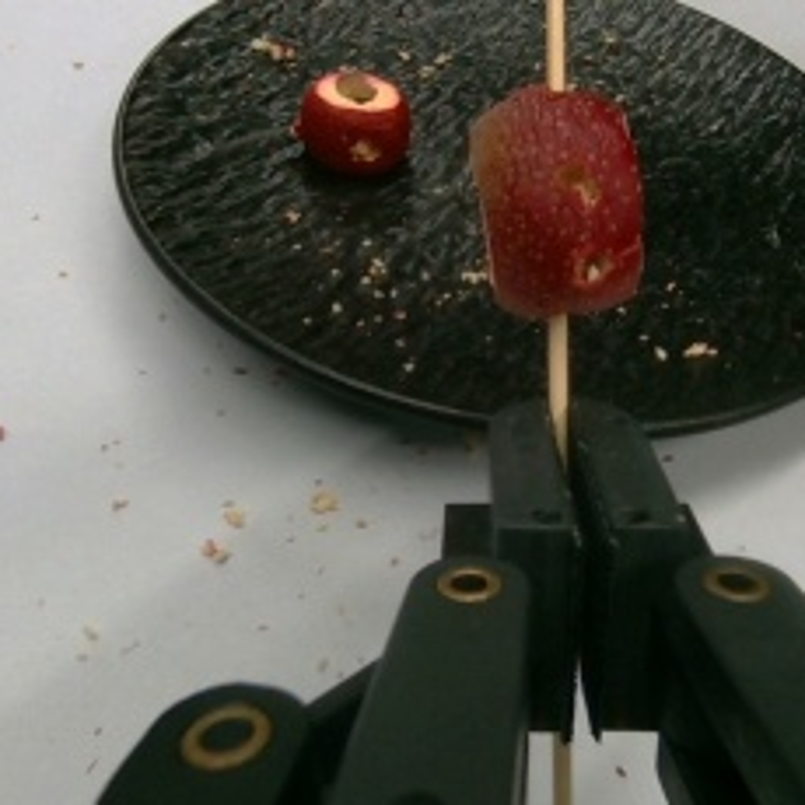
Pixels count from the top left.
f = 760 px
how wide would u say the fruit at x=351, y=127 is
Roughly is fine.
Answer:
3 centimetres
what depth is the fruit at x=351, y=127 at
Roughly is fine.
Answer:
19 centimetres
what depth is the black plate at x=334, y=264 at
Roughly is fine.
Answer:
18 centimetres
